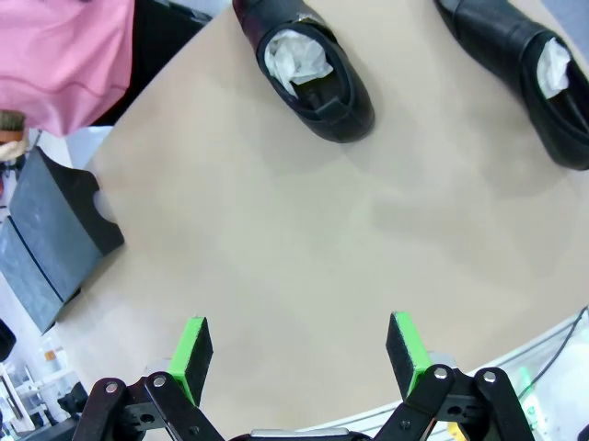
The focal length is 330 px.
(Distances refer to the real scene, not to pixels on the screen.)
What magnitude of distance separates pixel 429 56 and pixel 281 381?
0.47 metres

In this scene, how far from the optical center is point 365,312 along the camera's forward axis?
1.283 feet

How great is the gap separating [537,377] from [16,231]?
40.66 inches

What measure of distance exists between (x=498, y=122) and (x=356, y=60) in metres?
0.18

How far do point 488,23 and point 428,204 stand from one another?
0.21 metres

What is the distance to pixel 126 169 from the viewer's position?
0.52 metres

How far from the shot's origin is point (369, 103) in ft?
1.05

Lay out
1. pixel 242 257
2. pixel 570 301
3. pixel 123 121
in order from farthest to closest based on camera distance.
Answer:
1. pixel 123 121
2. pixel 242 257
3. pixel 570 301

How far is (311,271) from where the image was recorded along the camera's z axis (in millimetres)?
412

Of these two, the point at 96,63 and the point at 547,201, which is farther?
the point at 96,63

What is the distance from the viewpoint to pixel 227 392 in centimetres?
49.4

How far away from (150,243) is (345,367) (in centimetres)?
35.8

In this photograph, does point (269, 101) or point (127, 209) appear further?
point (127, 209)

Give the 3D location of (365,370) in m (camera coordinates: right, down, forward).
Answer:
(0.093, 0.187, 0.400)

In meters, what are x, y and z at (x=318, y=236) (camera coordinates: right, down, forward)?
(0.030, 0.012, 0.402)

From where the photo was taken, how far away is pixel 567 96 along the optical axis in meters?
0.22

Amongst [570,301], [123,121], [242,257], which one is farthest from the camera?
[123,121]

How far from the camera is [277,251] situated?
0.43 meters

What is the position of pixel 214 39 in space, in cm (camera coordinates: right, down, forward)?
(-11.6, -27.5, 42.6)

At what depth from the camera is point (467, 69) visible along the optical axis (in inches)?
12.18

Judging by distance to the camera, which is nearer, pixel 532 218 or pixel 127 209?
pixel 532 218

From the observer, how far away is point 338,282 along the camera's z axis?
15.75 inches

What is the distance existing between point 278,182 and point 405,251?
17.5cm
